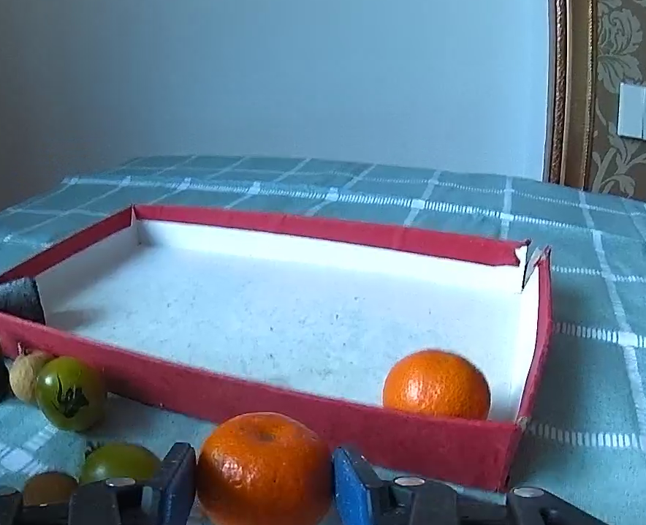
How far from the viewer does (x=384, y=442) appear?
0.201m

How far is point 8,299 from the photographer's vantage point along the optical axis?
0.934ft

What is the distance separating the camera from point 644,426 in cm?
22.6

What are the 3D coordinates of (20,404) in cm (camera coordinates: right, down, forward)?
(-15.4, 7.0, 24.3)

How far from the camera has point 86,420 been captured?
0.219 metres

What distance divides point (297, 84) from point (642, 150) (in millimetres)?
603

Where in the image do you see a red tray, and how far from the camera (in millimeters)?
(343, 414), 201 millimeters

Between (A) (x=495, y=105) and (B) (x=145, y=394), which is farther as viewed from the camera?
(A) (x=495, y=105)

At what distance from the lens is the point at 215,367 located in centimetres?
27.5

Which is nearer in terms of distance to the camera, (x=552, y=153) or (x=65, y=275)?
(x=65, y=275)

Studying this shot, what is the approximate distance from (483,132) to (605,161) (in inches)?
8.55

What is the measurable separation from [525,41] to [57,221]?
2.497 feet

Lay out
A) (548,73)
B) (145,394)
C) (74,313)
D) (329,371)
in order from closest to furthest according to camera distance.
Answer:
(145,394) → (329,371) → (74,313) → (548,73)

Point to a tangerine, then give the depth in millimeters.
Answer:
[436, 385], 201 millimeters

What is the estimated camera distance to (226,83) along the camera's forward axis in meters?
0.912

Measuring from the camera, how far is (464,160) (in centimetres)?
91.5

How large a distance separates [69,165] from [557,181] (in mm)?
892

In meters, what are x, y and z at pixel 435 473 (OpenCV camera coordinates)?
(0.045, 0.081, 0.199)

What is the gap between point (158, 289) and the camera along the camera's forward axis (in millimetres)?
359
